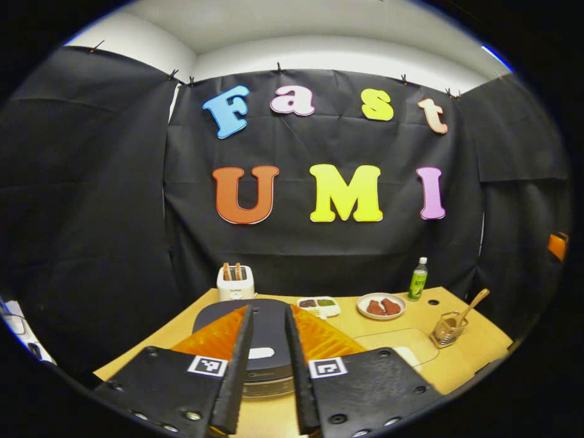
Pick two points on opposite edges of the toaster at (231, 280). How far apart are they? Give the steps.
Actual span ≈ 11.6 cm
Edges: (216, 282), (253, 279)
Span in pixels = √((253 − 216)² + (282 − 279)²) = 37 px
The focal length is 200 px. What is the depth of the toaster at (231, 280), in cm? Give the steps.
Distance = focal length × actual span ÷ span in pixels = 200 × 11.6 ÷ 37 = 62.7 cm
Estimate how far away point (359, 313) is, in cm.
60.9
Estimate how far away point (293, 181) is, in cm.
84.0
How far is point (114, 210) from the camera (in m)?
0.60
